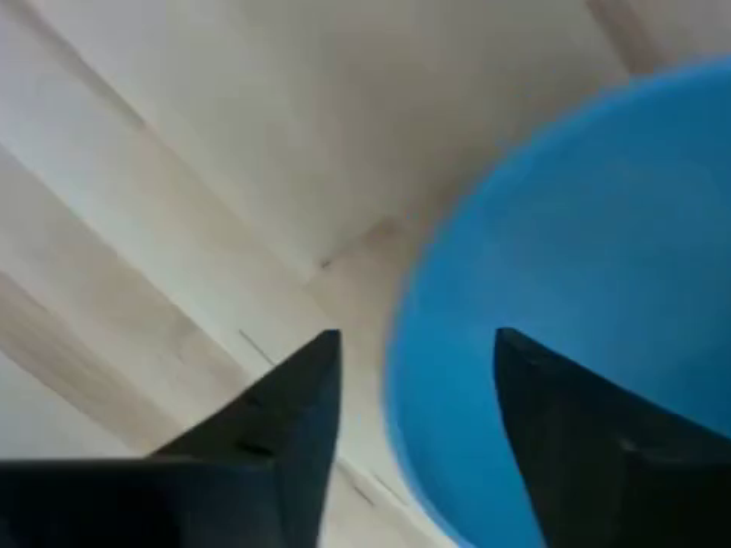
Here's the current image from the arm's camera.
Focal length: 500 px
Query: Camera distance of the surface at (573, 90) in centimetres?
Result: 15.4 centimeters
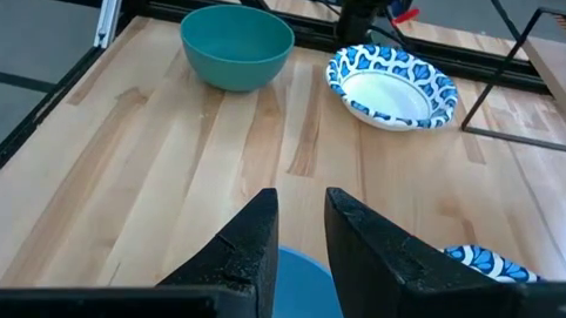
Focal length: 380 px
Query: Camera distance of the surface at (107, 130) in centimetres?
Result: 43.7 centimeters
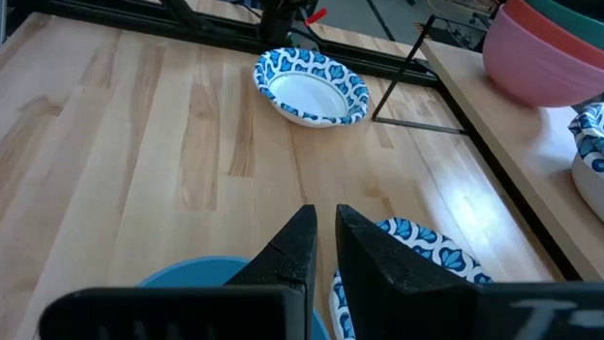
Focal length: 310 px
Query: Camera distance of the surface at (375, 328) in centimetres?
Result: 7.1 centimeters
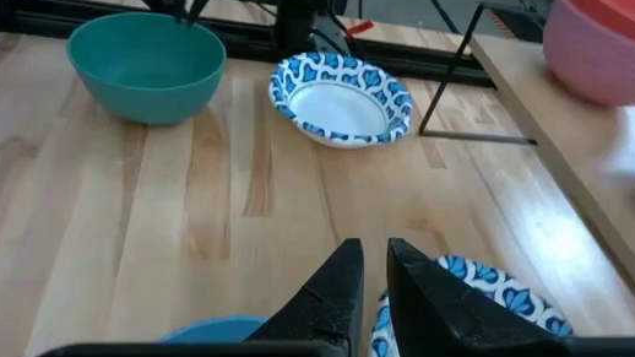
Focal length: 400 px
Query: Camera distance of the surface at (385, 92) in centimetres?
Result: 54.2 centimeters
